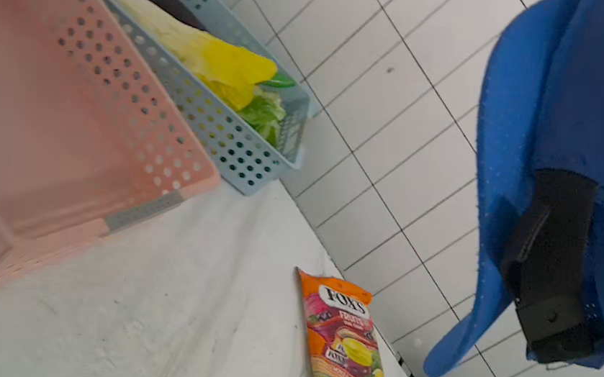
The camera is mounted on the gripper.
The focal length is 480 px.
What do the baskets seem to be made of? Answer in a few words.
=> Moulded plastic
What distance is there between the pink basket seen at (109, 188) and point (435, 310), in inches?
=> 19.1
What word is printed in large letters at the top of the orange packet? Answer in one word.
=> FOX'S
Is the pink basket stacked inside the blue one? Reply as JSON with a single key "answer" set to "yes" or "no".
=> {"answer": "no"}
